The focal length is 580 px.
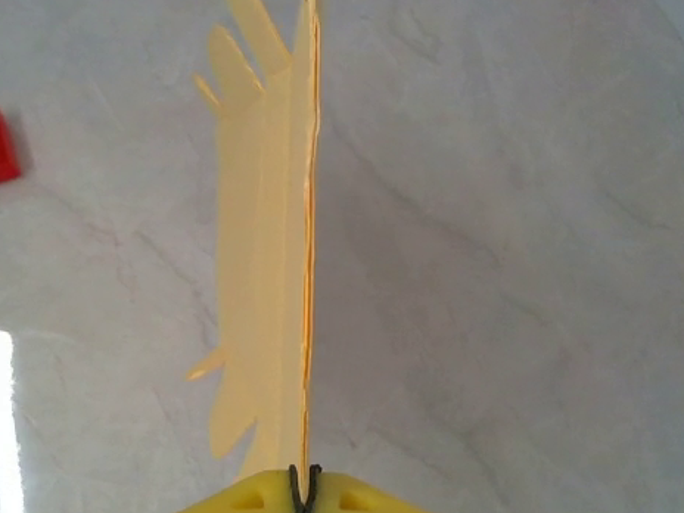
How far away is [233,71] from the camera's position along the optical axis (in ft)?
1.67

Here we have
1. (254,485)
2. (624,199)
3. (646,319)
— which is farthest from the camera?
(624,199)

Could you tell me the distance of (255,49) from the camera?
0.52 metres

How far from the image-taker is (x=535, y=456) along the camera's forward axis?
40.8 centimetres

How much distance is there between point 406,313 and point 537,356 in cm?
10.2

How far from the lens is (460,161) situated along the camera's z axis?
50.6cm

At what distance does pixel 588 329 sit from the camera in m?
0.45

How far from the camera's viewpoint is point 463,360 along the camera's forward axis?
1.419 ft

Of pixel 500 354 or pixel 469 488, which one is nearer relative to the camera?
pixel 469 488

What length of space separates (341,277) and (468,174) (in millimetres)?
145

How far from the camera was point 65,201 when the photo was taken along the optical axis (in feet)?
1.49

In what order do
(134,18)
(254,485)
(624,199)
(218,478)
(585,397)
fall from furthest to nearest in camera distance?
1. (134,18)
2. (624,199)
3. (585,397)
4. (218,478)
5. (254,485)

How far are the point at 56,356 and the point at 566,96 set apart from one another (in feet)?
1.59

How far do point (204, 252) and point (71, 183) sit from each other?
0.419 feet

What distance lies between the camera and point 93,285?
0.43 m

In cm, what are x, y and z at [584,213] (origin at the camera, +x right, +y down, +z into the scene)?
(19.9, -3.5, 49.5)

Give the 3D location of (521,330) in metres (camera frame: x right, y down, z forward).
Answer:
(0.135, 0.057, 0.446)

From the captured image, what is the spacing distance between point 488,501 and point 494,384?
0.271 feet

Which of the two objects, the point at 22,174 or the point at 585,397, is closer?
the point at 585,397

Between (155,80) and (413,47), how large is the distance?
0.780 feet

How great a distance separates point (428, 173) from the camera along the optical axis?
1.633 ft

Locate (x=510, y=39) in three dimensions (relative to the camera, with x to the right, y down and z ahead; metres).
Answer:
(0.158, -0.204, 0.568)

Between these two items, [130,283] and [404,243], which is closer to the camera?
[130,283]
